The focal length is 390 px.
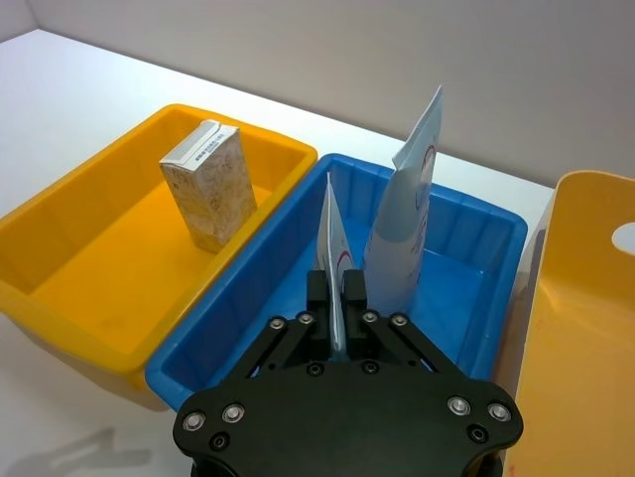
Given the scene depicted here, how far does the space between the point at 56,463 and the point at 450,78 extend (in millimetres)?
451

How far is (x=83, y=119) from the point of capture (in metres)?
0.495

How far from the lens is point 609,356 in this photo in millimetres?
289

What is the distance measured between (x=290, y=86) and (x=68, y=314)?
356 mm

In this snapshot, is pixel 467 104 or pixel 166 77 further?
pixel 166 77

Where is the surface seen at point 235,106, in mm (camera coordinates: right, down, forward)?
(-111, -173, 517)

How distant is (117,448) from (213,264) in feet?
0.450

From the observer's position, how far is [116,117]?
49.8 cm

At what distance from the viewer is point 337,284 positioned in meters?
0.170

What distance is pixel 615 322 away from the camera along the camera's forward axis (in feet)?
1.000

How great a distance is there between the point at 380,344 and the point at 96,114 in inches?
20.23

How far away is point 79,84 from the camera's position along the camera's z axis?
0.549 m

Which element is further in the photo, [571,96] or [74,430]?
[571,96]

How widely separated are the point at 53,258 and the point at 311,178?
23.0 cm

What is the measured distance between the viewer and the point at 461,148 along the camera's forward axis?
1.451ft

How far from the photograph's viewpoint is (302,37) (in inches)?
17.24

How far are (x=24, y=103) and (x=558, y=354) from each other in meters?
0.670

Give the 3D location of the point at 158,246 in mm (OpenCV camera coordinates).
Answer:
(-148, 9, 358)

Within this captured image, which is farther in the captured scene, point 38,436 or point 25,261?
point 25,261

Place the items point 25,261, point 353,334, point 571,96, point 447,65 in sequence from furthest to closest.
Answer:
point 447,65 → point 571,96 → point 25,261 → point 353,334

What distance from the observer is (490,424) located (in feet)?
0.333

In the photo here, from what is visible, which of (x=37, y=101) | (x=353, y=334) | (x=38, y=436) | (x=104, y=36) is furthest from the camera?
(x=104, y=36)

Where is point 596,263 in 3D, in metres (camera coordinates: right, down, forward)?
(0.214, 0.021, 0.298)
